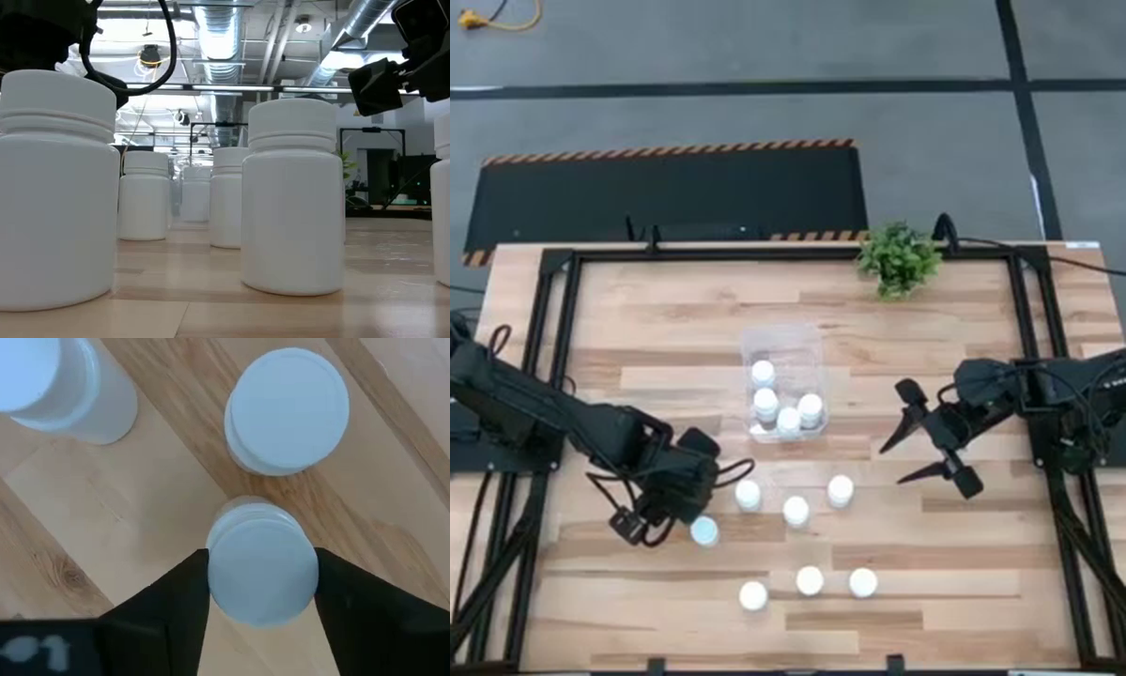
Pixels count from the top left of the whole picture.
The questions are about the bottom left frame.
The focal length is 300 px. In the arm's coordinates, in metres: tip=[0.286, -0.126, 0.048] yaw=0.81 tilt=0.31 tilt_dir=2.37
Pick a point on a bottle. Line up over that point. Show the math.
Bottle: at (263, 568)
Going straight down, the gripper lands at: (264, 562)
Gap right in the picture: about -0.002 m
Gap up in the picture: about 0.002 m
Picture right, in the arm's axes = (cos(yaw), sin(yaw)) = (cos(0.81), sin(0.81)) = (0.689, 0.724)
Picture up, in the arm's axes = (-sin(yaw), cos(yaw)) = (-0.724, 0.689)
Move = gap right * picture right + gap up * picture up = -0.002 * (0.689, 0.724) + 0.002 * (-0.724, 0.689) = (-0.003, 0.000) m
Target = tip + move = (0.286, -0.126) + (-0.003, 0.000) = (0.283, -0.126) m
Length of the move = sqrt((-0.003)^2 + 0.000^2) = 0.003 m
Lined up to begin with (within 0.02 m)? 0.003 < 0.02, so yes
